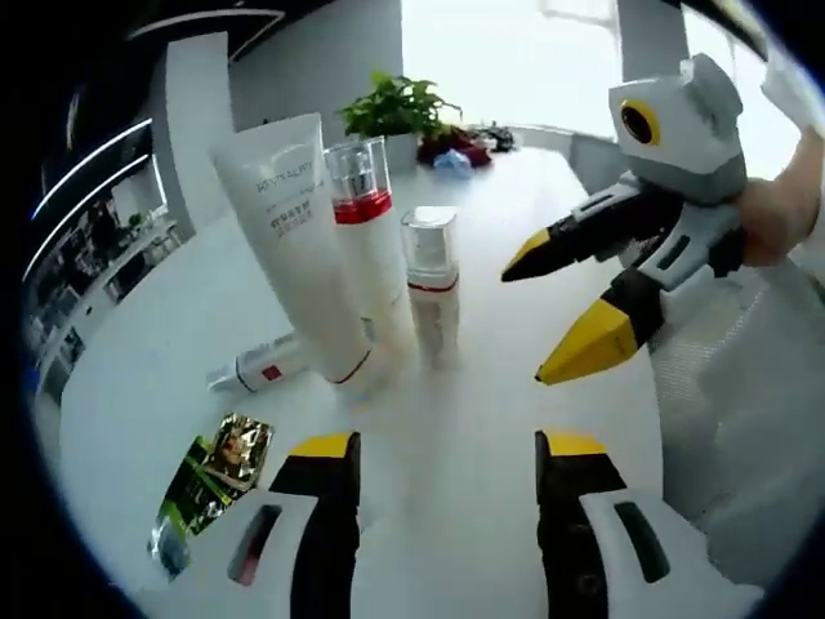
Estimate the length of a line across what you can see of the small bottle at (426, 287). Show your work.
Actual span ≈ 2.8 cm
Edges: (409, 288), (456, 286)
Span in the image = sqrt((456 - 409)^2 + (288 - 286)^2) = 47 px
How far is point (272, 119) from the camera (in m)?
1.86
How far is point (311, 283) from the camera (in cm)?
12.2
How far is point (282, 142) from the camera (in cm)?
8.5
